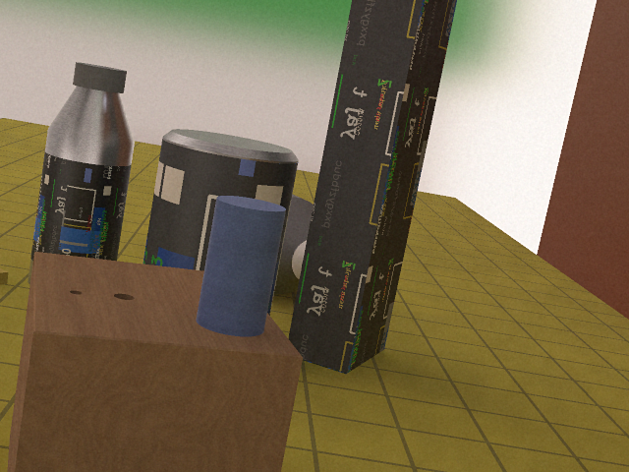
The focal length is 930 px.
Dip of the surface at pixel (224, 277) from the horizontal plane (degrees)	90
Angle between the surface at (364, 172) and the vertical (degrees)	0
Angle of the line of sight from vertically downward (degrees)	80
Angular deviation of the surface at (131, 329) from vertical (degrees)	90
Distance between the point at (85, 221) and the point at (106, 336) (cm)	29.1
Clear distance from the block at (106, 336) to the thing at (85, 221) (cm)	19.9
